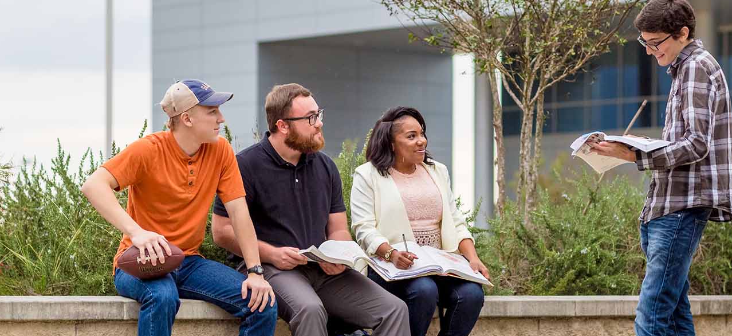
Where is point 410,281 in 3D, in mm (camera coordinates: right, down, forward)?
(213, 544, 6876)

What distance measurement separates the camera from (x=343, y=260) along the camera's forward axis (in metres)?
6.52

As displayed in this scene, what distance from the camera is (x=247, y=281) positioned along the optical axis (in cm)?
641

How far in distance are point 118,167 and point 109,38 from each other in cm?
2100

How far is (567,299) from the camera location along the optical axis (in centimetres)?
762

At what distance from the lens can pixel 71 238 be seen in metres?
7.82

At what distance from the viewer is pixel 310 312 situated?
6.47 metres

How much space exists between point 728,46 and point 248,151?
3150 centimetres

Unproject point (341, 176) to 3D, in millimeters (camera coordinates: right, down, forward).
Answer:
(-145, 53, 8551)

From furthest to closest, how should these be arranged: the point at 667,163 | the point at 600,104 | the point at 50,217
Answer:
the point at 600,104 > the point at 50,217 > the point at 667,163

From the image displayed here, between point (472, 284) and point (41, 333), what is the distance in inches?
81.0

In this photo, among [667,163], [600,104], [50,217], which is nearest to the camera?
[667,163]

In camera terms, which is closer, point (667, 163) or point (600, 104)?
point (667, 163)

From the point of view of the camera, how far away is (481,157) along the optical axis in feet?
127

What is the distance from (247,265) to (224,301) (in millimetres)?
203

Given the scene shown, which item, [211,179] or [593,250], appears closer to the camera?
[211,179]

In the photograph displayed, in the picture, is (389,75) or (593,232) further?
(389,75)

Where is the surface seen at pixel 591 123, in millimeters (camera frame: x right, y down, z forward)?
(6191, -1218, 39091)

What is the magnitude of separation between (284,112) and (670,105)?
180 cm

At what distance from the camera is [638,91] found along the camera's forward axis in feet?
123

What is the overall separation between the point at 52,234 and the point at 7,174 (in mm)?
682

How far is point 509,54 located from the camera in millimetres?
10644

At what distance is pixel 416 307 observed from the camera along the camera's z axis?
682 cm
